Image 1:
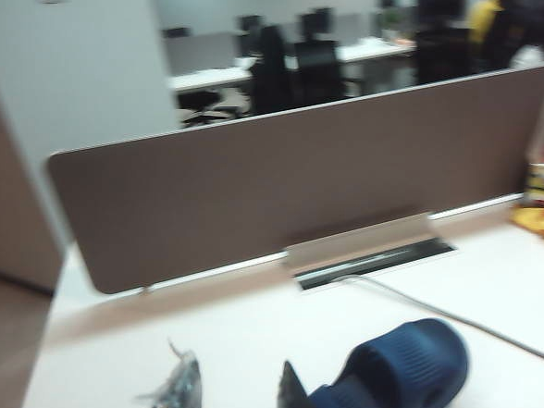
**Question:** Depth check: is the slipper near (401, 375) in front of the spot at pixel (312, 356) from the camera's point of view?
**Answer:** yep

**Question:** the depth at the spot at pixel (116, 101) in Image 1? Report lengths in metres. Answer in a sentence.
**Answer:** Looking through the camera, the spot at pixel (116, 101) in Image 1 is about 2.257m away.

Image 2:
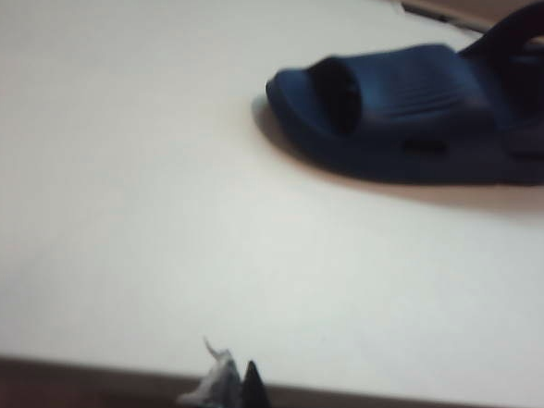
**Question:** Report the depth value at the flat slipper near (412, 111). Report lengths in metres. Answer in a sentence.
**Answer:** The image puts the flat slipper near (412, 111) at a depth of 0.299m.

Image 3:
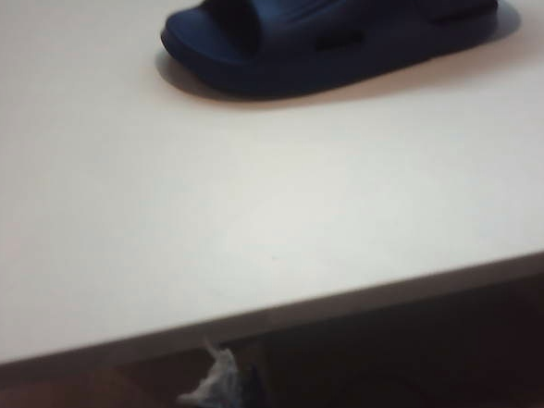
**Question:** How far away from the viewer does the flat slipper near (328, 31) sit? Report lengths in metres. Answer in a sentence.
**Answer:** The z-distance from the camera to the flat slipper near (328, 31) is 0.285m.

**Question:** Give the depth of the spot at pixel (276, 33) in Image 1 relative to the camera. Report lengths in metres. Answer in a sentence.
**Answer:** The image puts the spot at pixel (276, 33) in Image 1 at a depth of 3.051m.

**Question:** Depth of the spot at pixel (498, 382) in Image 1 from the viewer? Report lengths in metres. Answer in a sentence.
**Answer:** Seen from the camera, the spot at pixel (498, 382) in Image 1 lies at a depth of 0.621m.

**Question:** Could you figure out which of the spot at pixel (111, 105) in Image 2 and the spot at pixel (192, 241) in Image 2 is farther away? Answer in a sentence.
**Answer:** Of the spot at pixel (111, 105) in Image 2 and the spot at pixel (192, 241) in Image 2, the one farther from the camera is the spot at pixel (111, 105) in Image 2.

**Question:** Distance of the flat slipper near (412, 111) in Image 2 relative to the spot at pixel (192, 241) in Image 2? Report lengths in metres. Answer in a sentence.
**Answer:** The Euclidean distance from the spot at pixel (192, 241) in Image 2 to the flat slipper near (412, 111) in Image 2 measures 0.181m.

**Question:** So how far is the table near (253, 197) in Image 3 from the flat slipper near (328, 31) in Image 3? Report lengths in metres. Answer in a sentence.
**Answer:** From the table near (253, 197) in Image 3 to the flat slipper near (328, 31) in Image 3 it is 0.135m.

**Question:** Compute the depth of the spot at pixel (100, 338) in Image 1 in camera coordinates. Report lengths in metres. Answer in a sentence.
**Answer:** The estimated depth of the spot at pixel (100, 338) in Image 1 from the camera is 0.817m.

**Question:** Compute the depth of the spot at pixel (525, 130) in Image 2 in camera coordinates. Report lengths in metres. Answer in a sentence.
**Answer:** The spot at pixel (525, 130) in Image 2 is at a depth of 0.315m.

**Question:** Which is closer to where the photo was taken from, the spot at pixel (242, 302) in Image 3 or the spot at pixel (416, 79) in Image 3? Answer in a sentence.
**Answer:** Between the spot at pixel (242, 302) in Image 3 and the spot at pixel (416, 79) in Image 3, the one more in the foreground is the spot at pixel (242, 302) in Image 3.

